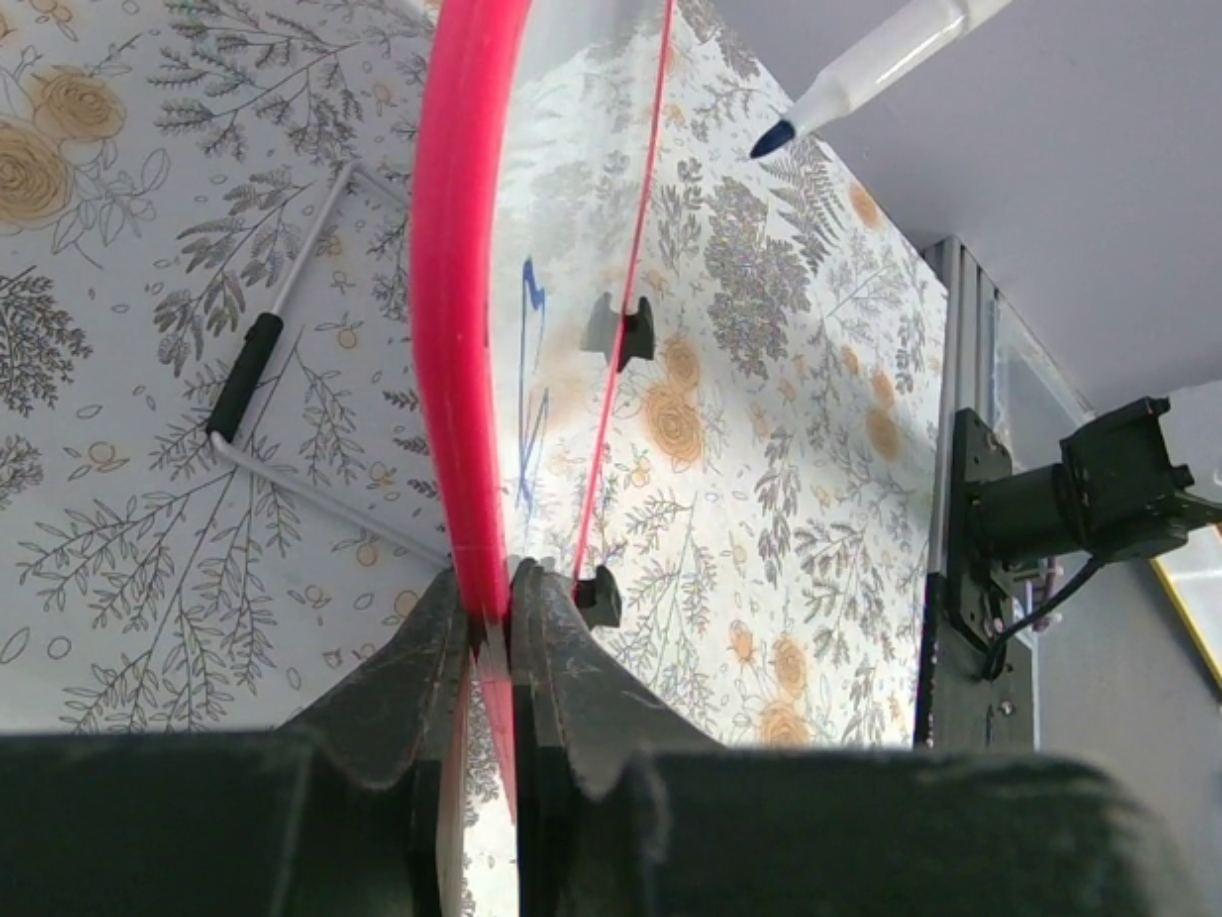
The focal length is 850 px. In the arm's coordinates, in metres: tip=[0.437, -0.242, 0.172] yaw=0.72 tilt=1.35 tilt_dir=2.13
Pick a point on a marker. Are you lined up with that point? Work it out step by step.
Marker: at (896, 44)
Going straight down, the gripper lands at: (214, 714)
Error right in the image ≈ 0.015 m
Error up in the image ≈ 0.068 m
Image right, in the arm's axes = (cos(yaw), sin(yaw)) = (cos(0.72), sin(0.72)) = (0.752, 0.659)
Image up, in the arm's axes = (-sin(yaw), cos(yaw)) = (-0.659, 0.752)
Move = error right × image right + error up × image up = 0.015 × (0.752, 0.659) + 0.068 × (-0.659, 0.752) = (-0.034, 0.061) m
New position = tip + move = (0.437, -0.242) + (-0.034, 0.061) = (0.403, -0.181) m
Distance to move = √((-0.034)² + 0.061²) = 0.070 m
Lined up (within 0.02 m)? 0.070 ≥ 0.02, so no
